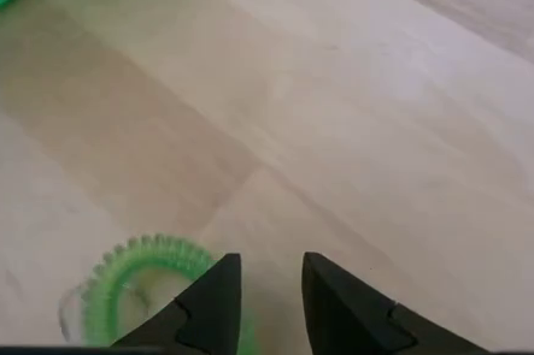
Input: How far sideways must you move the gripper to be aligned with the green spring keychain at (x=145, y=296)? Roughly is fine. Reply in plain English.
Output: The left/right gap between the gripper fingers and the green spring keychain at (x=145, y=296) measures 0.04 metres left.
